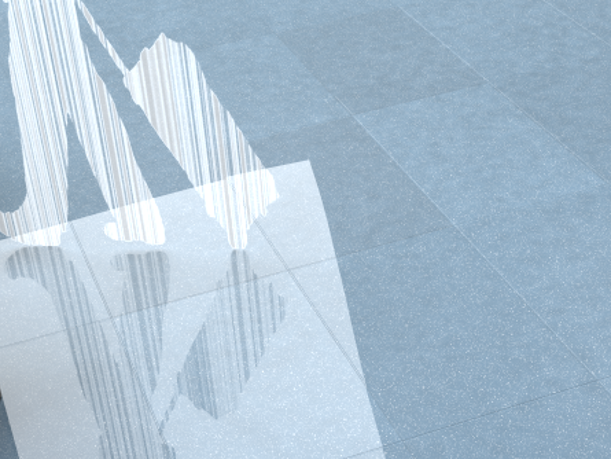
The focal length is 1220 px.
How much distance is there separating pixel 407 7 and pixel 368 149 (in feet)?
3.58

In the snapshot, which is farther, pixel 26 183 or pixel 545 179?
pixel 545 179

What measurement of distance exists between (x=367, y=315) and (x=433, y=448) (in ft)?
1.69

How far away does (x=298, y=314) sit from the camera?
3109mm

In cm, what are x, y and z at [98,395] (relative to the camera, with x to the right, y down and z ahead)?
(-50, 40, 289)

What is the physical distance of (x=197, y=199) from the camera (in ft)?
11.9

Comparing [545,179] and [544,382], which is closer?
[544,382]

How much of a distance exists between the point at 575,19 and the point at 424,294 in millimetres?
1774

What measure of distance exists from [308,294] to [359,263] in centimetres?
19

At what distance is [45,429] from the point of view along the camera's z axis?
279 centimetres

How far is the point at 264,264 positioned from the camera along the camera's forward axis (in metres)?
3.31

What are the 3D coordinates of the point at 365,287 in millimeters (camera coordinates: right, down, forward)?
(158, 154, 3187)

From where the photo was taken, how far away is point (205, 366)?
295 centimetres

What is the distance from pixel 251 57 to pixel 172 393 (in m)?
1.86

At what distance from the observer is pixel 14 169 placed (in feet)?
12.6

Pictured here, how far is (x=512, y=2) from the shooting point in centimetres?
468

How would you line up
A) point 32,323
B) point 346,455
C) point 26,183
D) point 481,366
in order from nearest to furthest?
1. point 346,455
2. point 481,366
3. point 32,323
4. point 26,183

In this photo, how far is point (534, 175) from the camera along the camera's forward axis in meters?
3.61

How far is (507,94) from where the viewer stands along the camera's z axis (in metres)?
4.05

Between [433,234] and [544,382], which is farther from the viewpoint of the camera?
[433,234]

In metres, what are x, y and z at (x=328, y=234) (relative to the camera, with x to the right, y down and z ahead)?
(0.06, 0.01, 3.41)

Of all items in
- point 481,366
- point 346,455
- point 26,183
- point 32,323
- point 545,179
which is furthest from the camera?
point 545,179

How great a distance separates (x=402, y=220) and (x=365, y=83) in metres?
0.88
